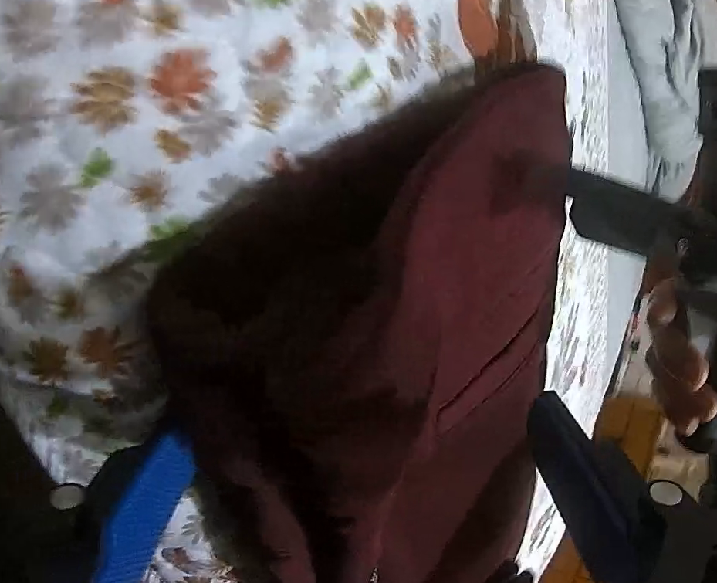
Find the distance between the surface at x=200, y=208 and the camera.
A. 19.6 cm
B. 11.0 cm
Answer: B.
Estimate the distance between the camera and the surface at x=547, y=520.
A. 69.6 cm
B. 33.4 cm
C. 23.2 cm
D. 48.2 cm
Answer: A.
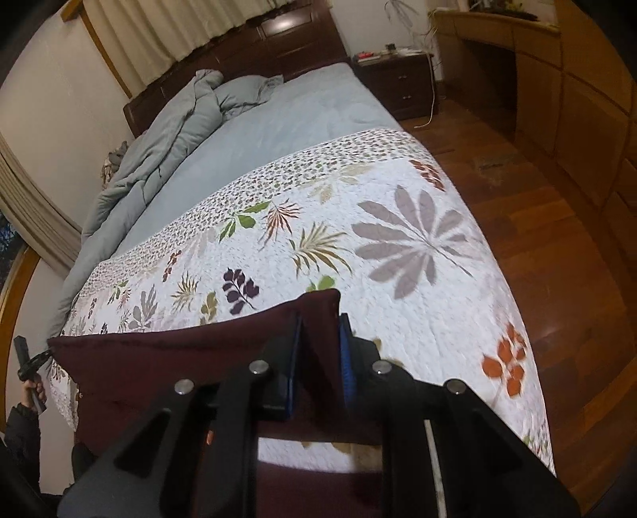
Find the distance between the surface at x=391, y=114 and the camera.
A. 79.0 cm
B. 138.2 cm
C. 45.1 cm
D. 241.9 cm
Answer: B.
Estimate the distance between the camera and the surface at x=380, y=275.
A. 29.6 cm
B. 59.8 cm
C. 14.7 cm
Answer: A.
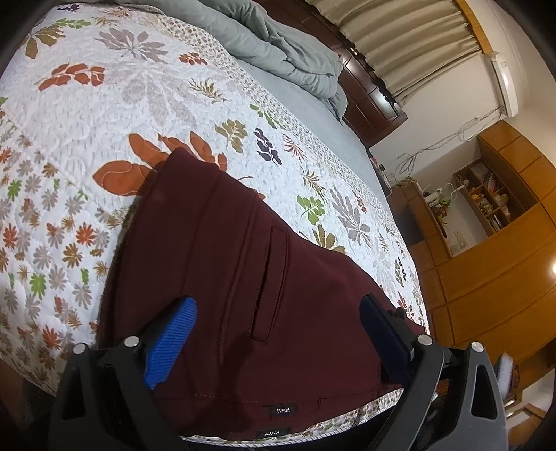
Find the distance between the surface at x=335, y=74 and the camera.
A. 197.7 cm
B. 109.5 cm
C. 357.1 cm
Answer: B.
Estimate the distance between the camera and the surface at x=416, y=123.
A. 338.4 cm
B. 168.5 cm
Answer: B.
